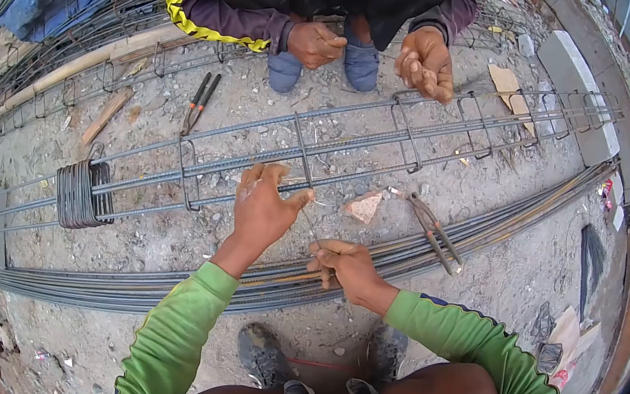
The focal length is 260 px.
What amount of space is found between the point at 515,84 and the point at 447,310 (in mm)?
912

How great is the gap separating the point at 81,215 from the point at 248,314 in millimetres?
449

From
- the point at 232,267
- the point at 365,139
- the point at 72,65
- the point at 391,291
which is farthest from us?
the point at 72,65

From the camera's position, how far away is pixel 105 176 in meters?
0.467

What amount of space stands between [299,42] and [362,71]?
352 mm

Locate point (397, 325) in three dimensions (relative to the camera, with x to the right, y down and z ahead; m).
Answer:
(0.132, 0.202, 0.355)

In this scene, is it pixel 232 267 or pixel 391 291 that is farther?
pixel 391 291

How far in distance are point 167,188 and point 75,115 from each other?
0.575 meters

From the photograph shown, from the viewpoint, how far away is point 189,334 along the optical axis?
0.264 meters

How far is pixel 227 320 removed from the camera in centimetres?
54.9

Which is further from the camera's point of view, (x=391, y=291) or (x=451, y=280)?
(x=451, y=280)

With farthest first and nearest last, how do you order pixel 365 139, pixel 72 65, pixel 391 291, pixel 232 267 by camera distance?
pixel 72 65, pixel 365 139, pixel 391 291, pixel 232 267

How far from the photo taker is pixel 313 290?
595mm

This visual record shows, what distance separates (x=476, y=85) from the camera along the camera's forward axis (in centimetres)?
69.7

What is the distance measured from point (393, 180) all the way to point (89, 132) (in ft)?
3.204

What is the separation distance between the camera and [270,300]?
0.573 m

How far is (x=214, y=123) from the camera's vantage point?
2.151ft

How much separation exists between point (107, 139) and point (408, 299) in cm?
92.5

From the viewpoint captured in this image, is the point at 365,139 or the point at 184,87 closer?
the point at 365,139

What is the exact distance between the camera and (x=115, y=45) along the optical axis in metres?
0.591

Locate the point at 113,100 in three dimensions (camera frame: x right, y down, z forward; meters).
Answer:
(-0.694, -0.322, 0.647)

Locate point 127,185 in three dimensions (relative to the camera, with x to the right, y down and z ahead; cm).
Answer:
(-36.7, -1.5, 41.2)

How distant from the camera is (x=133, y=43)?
59.3 centimetres
